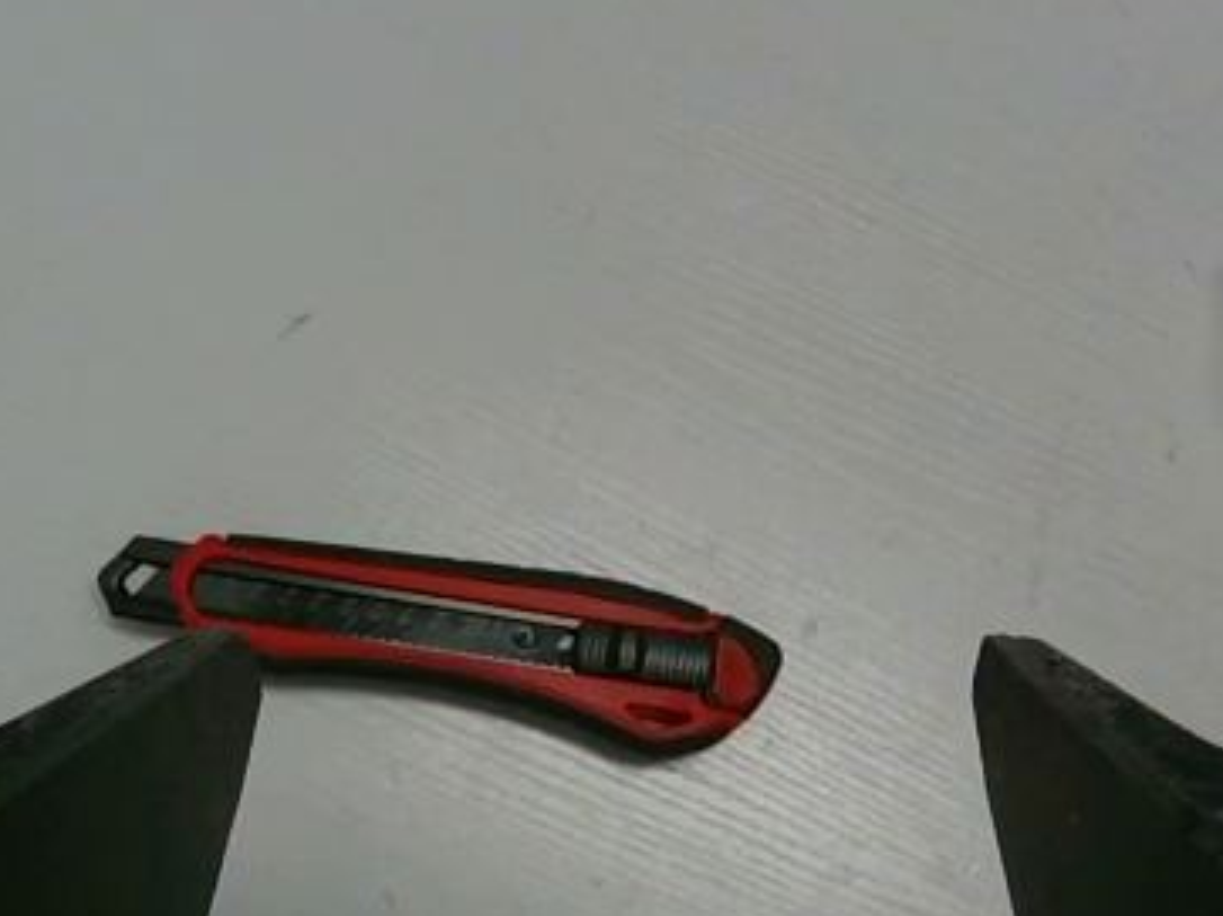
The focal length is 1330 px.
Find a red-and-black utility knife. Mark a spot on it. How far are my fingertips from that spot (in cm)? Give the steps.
Where the fingertips would meet: at (609, 666), depth ≈ 14.9 cm
Red-and-black utility knife: at (640, 664), depth ≈ 31.4 cm
Forward = object depth - fingertip depth = 31.4 - 14.9 = 16.5 cm
Right of the fingertips ≈ 0.1 cm
Down from the fingertips ≈ 1.8 cm
Straight-line distance = √(forward² + right² + down²) = √(16.5² + 0.1² + 1.8²) = 16.6 cm
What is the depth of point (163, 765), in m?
0.13
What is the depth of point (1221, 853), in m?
0.08
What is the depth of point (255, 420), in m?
0.34
